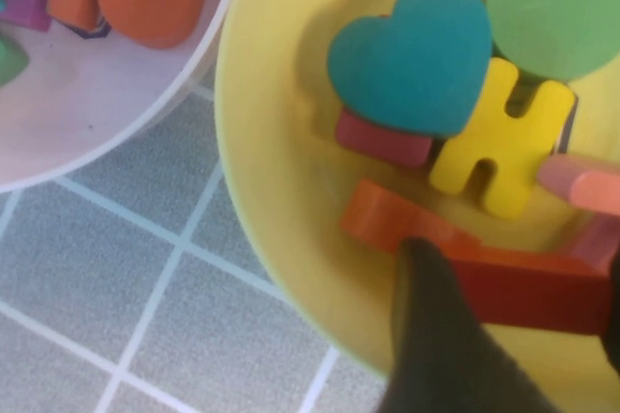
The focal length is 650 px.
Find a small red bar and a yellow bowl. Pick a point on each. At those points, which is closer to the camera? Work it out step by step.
Small red bar: pixel (543, 293), depth ≈ 11.7 cm
Yellow bowl: pixel (264, 166), depth ≈ 14.2 cm
Comparison: 11.7 < 14.2
Answer: small red bar
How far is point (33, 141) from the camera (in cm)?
17.0
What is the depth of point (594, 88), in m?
0.161
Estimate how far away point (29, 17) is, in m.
0.171
